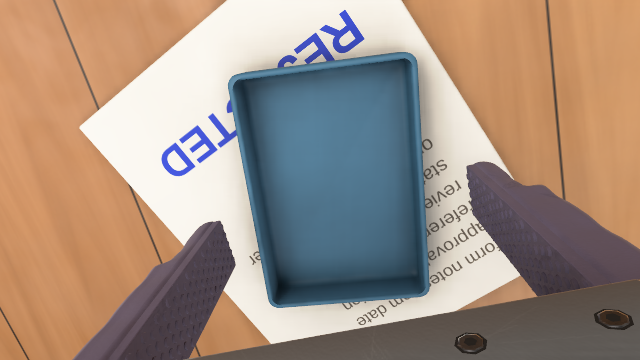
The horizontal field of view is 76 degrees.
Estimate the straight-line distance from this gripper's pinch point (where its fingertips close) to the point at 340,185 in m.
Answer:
0.046

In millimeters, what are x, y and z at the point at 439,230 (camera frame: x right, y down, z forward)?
(69, 29, 236)

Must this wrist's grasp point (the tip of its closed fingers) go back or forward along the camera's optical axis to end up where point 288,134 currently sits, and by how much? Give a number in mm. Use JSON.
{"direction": "forward", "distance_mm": 36}

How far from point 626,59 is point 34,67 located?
30.9 centimetres

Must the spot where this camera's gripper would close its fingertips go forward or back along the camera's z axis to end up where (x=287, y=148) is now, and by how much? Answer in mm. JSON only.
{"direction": "forward", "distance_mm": 39}

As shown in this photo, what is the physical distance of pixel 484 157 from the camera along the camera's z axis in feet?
0.728

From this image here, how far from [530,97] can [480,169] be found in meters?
0.077

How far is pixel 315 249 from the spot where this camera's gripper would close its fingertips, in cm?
6.3

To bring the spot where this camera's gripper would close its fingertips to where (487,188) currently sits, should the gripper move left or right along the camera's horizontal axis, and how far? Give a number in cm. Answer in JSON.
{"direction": "right", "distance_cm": 4.9}

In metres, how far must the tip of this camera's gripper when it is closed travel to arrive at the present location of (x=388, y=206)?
0.053

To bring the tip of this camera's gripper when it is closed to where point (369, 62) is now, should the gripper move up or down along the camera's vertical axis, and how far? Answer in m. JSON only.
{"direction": "up", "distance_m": 0.071}

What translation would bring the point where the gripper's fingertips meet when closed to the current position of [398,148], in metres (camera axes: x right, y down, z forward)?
(0.031, -0.034, 0.035)

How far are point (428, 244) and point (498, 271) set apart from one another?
45 millimetres

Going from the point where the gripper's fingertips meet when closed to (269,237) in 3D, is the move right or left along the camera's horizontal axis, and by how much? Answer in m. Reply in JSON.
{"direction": "left", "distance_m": 0.040}

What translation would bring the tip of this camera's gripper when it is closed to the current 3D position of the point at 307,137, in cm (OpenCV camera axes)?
(-1.8, -4.0, 3.6)

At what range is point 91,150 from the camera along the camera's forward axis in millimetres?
236

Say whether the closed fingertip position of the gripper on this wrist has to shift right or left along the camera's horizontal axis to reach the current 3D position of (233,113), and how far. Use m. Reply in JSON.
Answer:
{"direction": "left", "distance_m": 0.053}

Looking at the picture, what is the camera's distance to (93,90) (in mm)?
225

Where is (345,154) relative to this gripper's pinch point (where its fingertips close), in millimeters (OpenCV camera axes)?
(3, -31, 38)

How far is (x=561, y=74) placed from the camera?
8.26 inches
